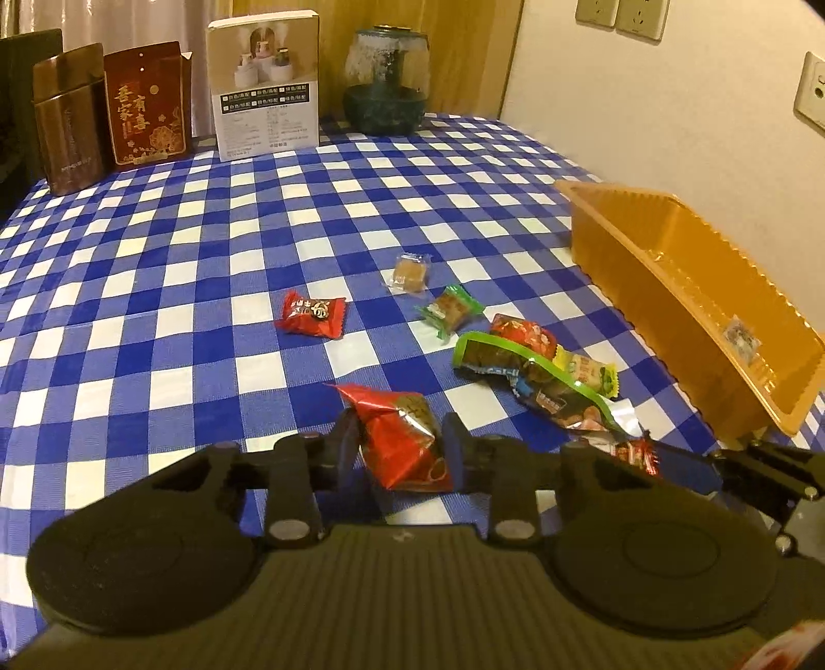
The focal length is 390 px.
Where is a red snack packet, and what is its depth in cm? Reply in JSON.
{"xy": [304, 315], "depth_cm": 23.0}
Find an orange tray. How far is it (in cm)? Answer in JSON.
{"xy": [648, 238], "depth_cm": 36.4}
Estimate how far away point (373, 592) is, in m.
0.046
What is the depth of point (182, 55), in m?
0.347
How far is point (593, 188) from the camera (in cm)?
30.5
